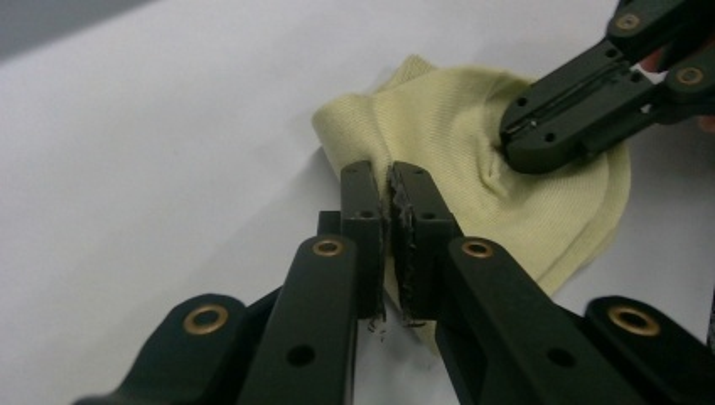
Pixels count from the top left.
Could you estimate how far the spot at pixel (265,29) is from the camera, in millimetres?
151
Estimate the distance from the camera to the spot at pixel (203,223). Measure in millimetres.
108
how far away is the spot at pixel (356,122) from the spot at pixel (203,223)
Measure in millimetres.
54
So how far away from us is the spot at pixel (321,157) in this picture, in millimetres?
129
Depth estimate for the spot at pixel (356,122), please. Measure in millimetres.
99
